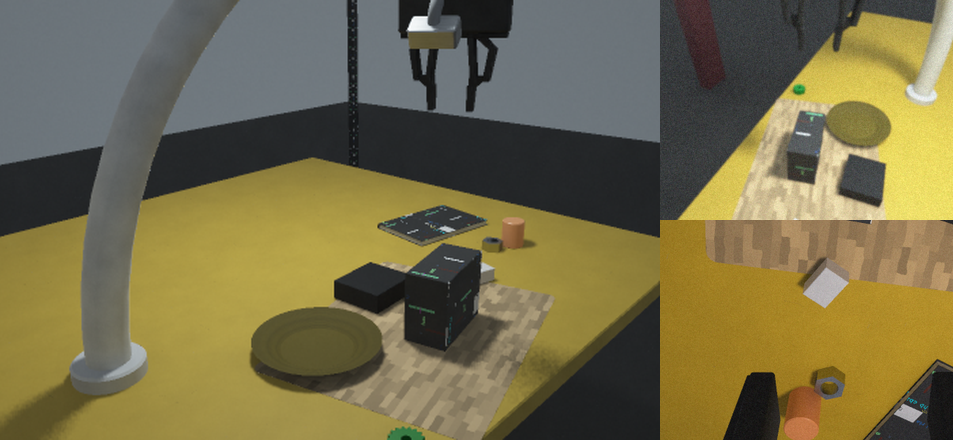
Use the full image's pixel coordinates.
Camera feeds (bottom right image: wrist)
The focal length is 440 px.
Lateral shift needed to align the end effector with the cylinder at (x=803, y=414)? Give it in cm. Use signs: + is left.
+5.4
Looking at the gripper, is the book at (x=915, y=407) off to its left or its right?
right
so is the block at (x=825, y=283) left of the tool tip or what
yes
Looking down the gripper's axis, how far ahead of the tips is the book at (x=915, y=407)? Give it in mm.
276
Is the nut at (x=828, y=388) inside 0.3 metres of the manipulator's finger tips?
no
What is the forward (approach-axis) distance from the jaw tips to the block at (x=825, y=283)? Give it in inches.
10.6
